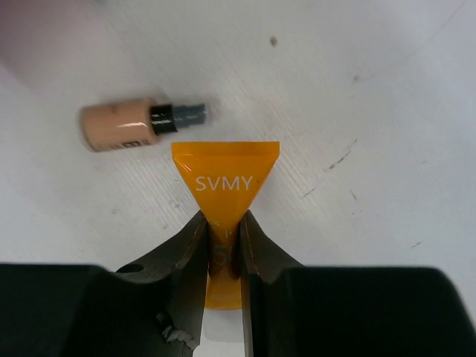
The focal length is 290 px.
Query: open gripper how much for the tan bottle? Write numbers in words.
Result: Three centimetres.
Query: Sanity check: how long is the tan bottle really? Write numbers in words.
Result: Nine centimetres.
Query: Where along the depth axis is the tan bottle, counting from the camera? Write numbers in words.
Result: Twenty-one centimetres.
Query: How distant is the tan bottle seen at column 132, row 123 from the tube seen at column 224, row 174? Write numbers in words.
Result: Thirteen centimetres.
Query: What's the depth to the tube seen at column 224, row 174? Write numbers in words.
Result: Eleven centimetres.
